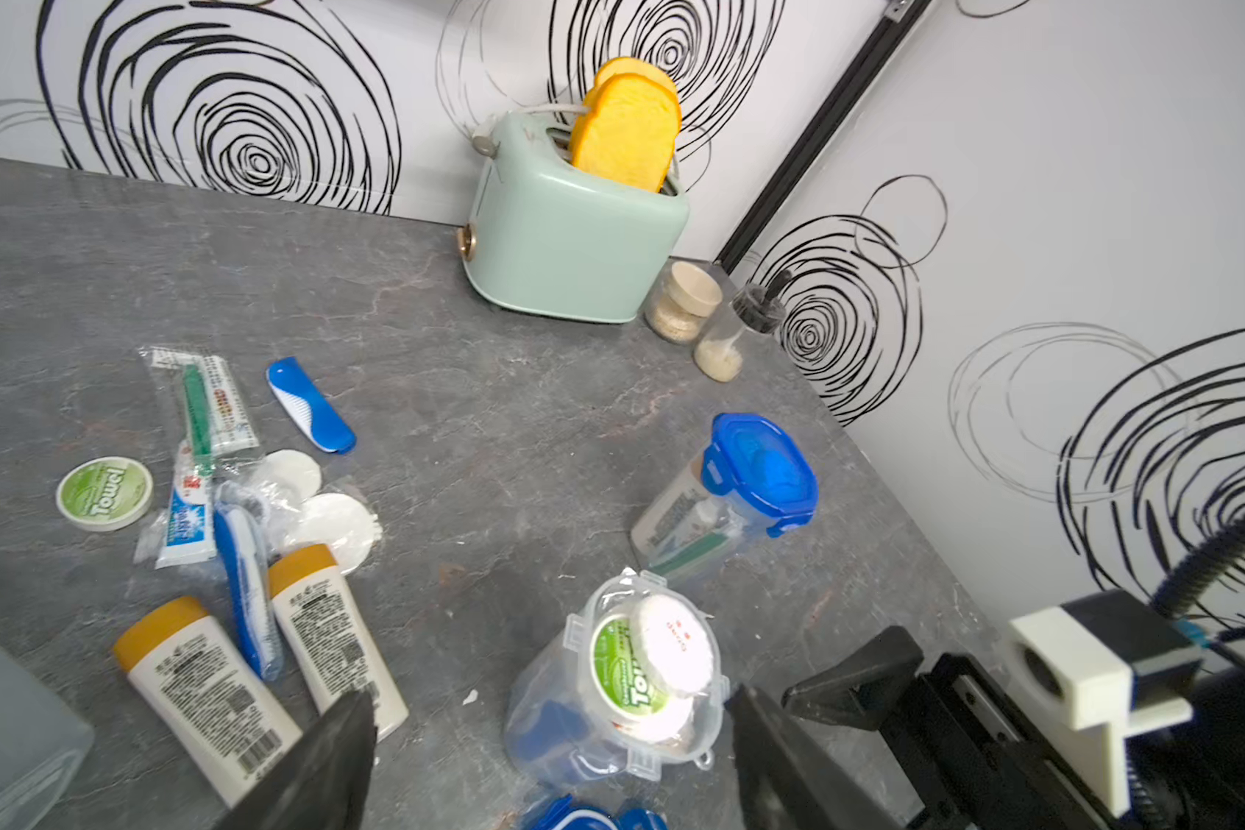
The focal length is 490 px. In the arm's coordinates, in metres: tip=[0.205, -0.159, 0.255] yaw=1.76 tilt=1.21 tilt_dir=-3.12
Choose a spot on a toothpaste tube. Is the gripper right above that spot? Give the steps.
Toothpaste tube: pixel (188, 545)
Going straight down, the gripper lands at: (367, 814)
Gap right in the image: about -0.132 m
Gap up in the image: about 0.117 m
Image right, in the arm's axes = (cos(yaw), sin(yaw)) = (cos(1.76), sin(1.76)) = (-0.188, 0.982)
Image up, in the arm's axes = (-sin(yaw), cos(yaw)) = (-0.982, -0.188)
Move = gap right * image right + gap up * image up = -0.132 * (-0.188, 0.982) + 0.117 * (-0.982, -0.188) = (-0.090, -0.152) m
Target = tip + move = (0.205, -0.159) + (-0.090, -0.152) = (0.115, -0.311) m
Length of the move = sqrt((-0.090)^2 + (-0.152)^2) = 0.177 m
Lined up (within 0.02 m)? 0.177 >= 0.02, so no
